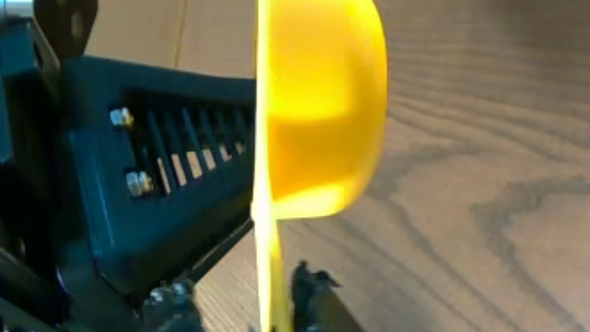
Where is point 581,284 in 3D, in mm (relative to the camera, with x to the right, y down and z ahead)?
(116, 48, 254)

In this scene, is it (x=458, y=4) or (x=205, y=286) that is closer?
(x=458, y=4)

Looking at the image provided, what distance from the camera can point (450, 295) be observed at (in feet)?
1.041

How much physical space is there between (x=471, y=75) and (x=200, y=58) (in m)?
0.464

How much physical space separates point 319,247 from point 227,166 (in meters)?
0.290

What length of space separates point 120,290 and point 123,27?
688 mm

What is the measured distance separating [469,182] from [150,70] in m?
0.204

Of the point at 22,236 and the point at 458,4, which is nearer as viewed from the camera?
the point at 22,236

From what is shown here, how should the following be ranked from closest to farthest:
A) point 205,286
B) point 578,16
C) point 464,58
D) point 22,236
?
point 22,236
point 578,16
point 464,58
point 205,286

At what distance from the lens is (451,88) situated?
327 millimetres

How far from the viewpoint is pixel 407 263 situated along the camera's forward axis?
1.143ft

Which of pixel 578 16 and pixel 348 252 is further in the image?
pixel 348 252

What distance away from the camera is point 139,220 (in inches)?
5.25

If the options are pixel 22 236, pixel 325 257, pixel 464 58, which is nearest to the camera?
pixel 22 236

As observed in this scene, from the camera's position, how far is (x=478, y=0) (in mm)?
315

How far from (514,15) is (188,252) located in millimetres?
221

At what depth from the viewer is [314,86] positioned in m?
0.126

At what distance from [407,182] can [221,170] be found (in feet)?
0.727

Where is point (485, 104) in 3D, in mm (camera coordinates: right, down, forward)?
(96, -32, 306)

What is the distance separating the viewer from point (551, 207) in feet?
0.882

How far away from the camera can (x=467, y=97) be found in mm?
318

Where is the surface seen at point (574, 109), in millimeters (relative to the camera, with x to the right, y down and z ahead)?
(119, -25, 262)

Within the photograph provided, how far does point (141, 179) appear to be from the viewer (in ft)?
0.454
